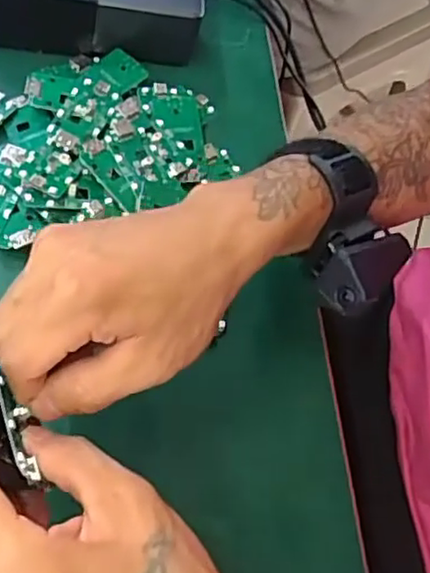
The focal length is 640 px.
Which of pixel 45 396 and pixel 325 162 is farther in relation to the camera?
pixel 325 162

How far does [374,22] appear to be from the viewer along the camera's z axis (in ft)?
2.83

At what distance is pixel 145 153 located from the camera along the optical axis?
16.14 inches

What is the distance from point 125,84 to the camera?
1.446 ft

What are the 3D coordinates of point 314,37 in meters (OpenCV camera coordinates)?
(0.120, -0.309, 0.788)

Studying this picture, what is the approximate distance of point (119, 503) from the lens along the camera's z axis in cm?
24.9

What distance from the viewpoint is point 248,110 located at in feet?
1.56

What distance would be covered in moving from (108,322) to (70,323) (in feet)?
0.05

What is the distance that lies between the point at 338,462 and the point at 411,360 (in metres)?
0.14

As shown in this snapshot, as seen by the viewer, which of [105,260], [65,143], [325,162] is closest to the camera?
[105,260]

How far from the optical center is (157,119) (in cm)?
42.6

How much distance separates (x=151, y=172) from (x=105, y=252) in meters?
0.16

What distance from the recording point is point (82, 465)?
0.26 metres

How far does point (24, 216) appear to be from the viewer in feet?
1.25

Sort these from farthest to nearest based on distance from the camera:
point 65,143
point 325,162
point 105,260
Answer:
point 65,143 → point 325,162 → point 105,260

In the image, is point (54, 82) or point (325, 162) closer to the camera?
point (325, 162)

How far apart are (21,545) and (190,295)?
0.11m

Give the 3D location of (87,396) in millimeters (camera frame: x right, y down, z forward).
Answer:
(-54, 45, 268)

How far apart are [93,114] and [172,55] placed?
0.09 meters

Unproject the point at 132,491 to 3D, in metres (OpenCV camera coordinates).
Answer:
(-0.033, 0.079, 0.255)

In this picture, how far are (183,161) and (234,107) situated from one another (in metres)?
0.08

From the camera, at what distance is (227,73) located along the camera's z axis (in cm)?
48.5
